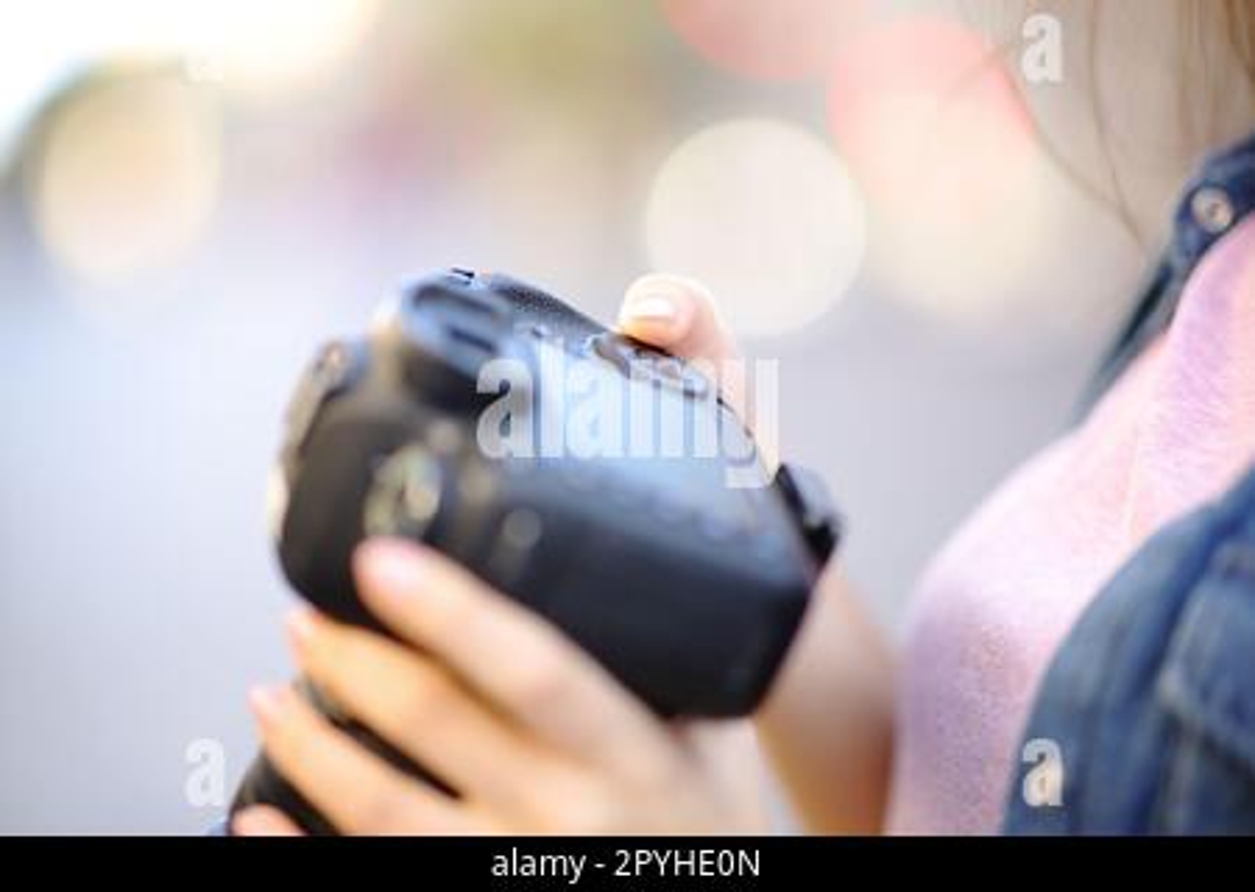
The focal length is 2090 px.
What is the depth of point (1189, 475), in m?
0.615
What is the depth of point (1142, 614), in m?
0.550
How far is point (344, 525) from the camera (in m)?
0.489
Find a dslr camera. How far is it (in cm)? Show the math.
Location: (545, 494)
Opposite edges: (288, 411), (812, 583)
Size in the image = √((812 - 288)² + (583 - 411)²) = 552 px
True size ≈ 13.0 cm
Depth = focal length · true size / size in the image = 2090 · 13.0 / 552 = 49.2 cm
